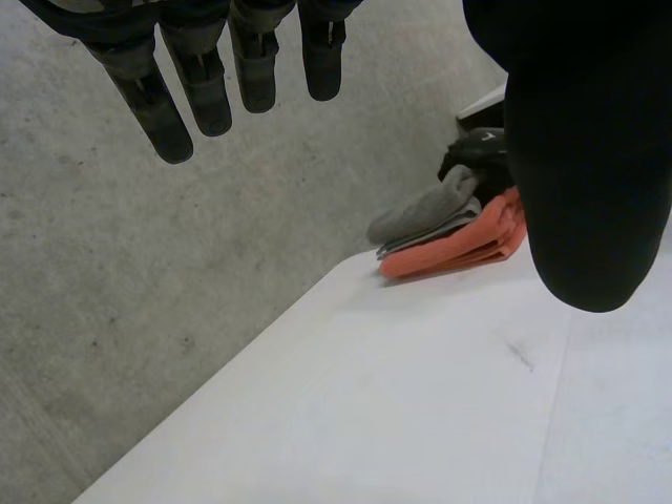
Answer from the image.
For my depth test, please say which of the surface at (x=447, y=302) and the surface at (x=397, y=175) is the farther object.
The surface at (x=397, y=175)
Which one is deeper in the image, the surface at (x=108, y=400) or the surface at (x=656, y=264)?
The surface at (x=108, y=400)
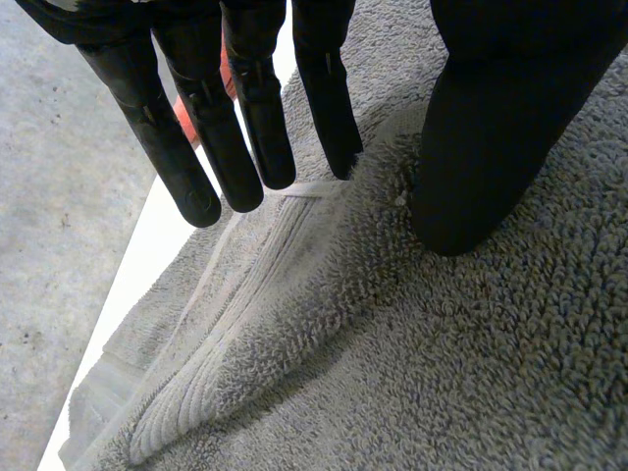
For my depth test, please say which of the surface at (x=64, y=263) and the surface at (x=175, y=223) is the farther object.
The surface at (x=64, y=263)
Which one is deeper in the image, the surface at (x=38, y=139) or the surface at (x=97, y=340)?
The surface at (x=38, y=139)
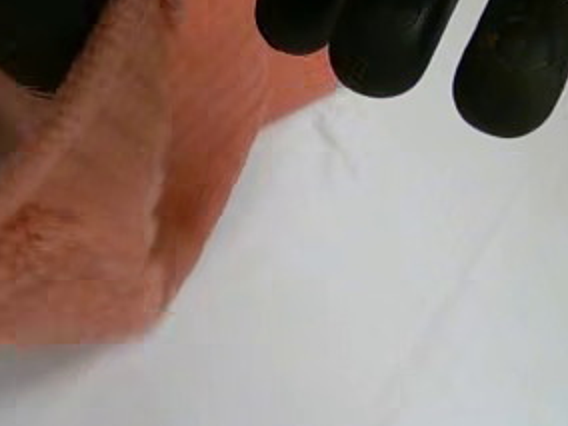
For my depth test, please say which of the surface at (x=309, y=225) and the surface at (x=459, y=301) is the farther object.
The surface at (x=459, y=301)
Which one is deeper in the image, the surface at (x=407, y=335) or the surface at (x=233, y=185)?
The surface at (x=407, y=335)
